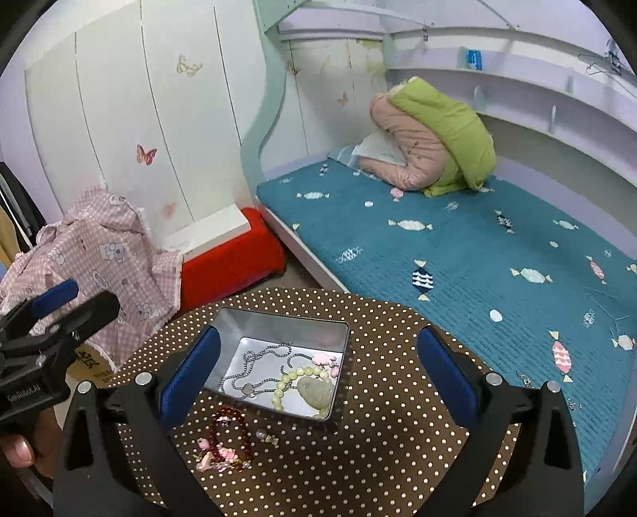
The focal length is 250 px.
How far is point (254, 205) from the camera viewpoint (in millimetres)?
1450

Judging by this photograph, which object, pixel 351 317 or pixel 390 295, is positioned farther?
pixel 390 295

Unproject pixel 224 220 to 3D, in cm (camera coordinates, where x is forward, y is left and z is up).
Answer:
(122.7, 49.3, 20.0)

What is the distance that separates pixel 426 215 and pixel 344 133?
90.7 centimetres

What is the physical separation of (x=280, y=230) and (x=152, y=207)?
0.76 metres

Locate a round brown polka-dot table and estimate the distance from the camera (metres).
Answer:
(391, 418), 0.196 metres

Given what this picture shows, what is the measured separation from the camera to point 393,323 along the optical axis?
10.99 inches

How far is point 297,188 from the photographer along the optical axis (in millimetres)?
1266

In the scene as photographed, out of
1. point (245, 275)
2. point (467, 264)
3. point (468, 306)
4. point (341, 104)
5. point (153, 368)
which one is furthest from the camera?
point (341, 104)

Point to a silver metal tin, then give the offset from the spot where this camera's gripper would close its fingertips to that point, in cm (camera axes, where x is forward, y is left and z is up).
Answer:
[238,318], offset (12.9, 8.9, -3.0)

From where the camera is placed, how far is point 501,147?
0.99 metres

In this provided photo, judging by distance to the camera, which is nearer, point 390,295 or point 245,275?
point 390,295

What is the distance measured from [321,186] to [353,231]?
1.434ft

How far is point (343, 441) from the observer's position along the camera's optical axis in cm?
18.6

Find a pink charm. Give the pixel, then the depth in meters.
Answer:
(323, 358), 0.253 meters

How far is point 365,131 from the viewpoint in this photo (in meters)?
1.55

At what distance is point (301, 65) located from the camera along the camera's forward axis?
3.630 ft

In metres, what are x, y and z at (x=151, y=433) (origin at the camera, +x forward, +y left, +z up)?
(0.040, 0.043, -0.045)

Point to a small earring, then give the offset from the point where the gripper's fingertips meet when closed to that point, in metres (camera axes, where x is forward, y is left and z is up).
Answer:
(266,437), offset (0.064, 0.052, -0.141)

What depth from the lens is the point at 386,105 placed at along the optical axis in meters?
1.00

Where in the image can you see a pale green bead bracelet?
(294,376)

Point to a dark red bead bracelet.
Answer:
[229,433]

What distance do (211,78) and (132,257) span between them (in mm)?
961
